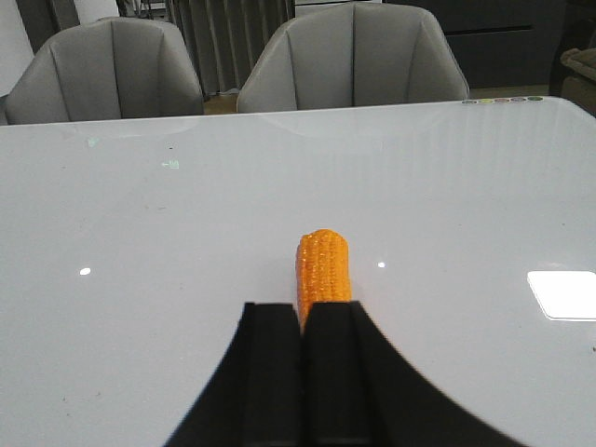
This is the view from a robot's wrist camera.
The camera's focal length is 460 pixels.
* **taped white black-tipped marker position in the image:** Not in view
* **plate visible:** False
* **straight-line distance the spot at (527,372) to the corn near (323,265):** 158 millimeters
